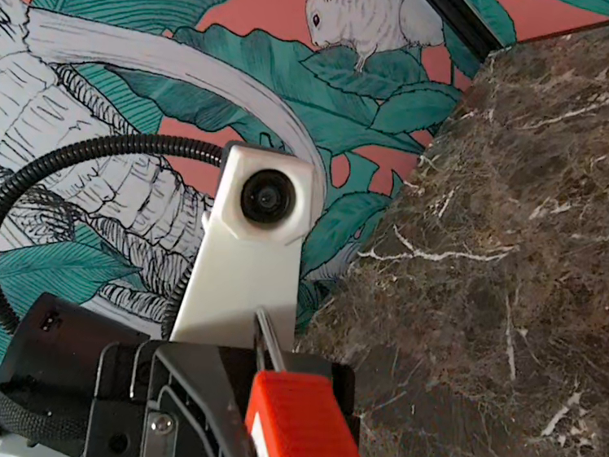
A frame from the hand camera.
Which one is closer up, the spot at (477, 289) or the spot at (508, 442)?
A) the spot at (508, 442)
B) the spot at (477, 289)
A)
Please report the distance between the lens and the spot at (483, 358).
A) 22.6cm
B) 48.3cm
B)
Which has more distance from the camera: the spot at (459, 429) or the spot at (320, 34)?
A) the spot at (459, 429)
B) the spot at (320, 34)
B)
Identify the one closer to the camera: the spot at (318, 389) or the spot at (475, 244).
A) the spot at (318, 389)
B) the spot at (475, 244)
A)
